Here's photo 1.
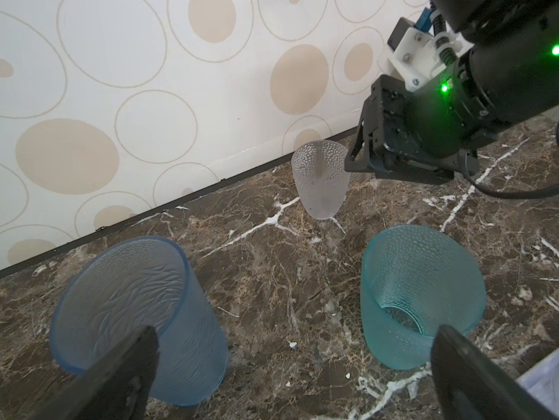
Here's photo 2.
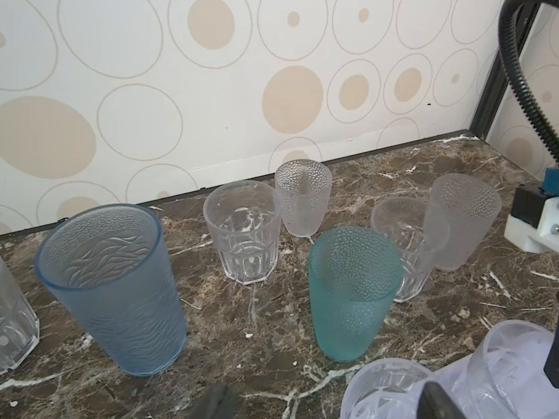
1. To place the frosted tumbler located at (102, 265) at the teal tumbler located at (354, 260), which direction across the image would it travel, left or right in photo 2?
right
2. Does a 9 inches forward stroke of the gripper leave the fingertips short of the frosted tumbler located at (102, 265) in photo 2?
No.
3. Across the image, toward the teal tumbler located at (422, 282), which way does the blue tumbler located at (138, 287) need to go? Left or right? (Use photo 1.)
right
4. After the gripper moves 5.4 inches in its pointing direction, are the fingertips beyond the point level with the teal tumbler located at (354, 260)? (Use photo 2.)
No.
